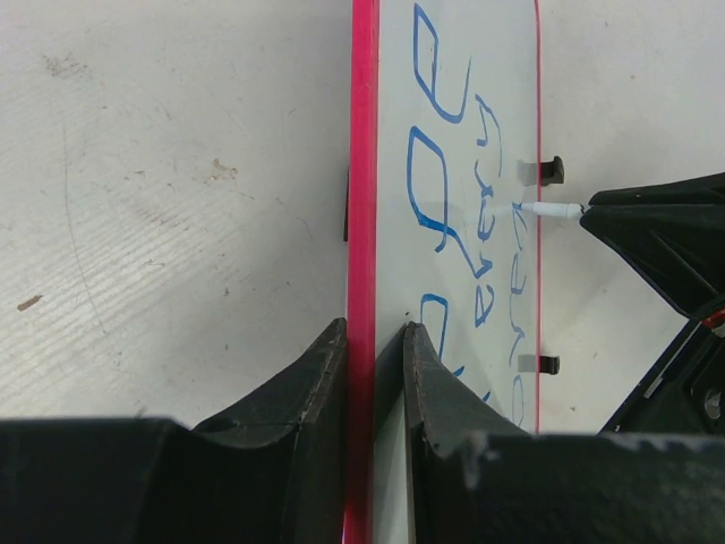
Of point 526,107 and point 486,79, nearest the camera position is point 486,79.
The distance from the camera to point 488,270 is 23.1 cm.
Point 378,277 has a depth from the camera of 12.9 cm.
